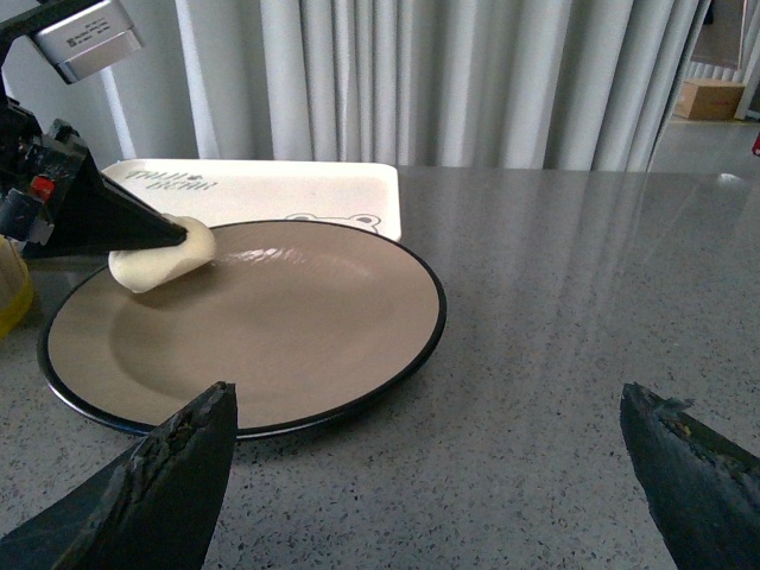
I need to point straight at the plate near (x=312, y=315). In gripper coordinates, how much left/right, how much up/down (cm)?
You'd move 5.5 cm left and 11.0 cm down.
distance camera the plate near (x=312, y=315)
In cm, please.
About 32.8 cm.
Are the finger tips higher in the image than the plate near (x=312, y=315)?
No.
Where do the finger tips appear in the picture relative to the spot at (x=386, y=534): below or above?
The finger tips appear above the spot at (x=386, y=534) in the picture.
